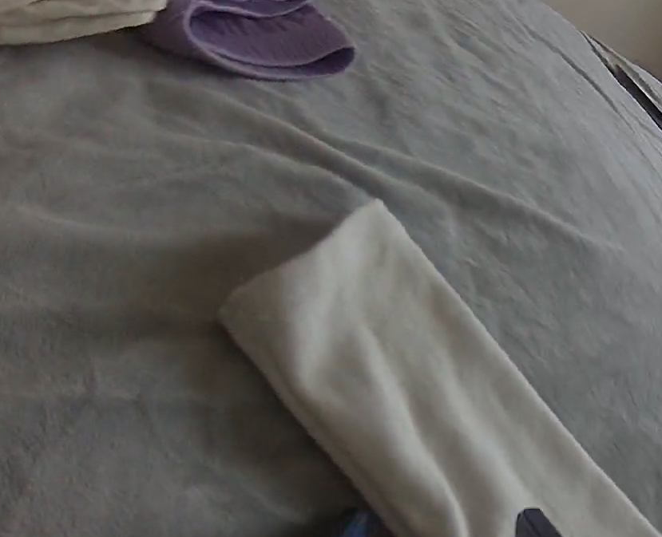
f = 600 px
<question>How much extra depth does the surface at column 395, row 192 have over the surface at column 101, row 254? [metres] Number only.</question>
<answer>0.090</answer>
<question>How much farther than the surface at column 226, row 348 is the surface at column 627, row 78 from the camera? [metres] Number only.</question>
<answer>0.667</answer>
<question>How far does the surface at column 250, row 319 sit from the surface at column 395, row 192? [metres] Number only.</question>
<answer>0.113</answer>
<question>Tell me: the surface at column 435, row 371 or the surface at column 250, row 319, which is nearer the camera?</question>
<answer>surface at column 250, row 319</answer>
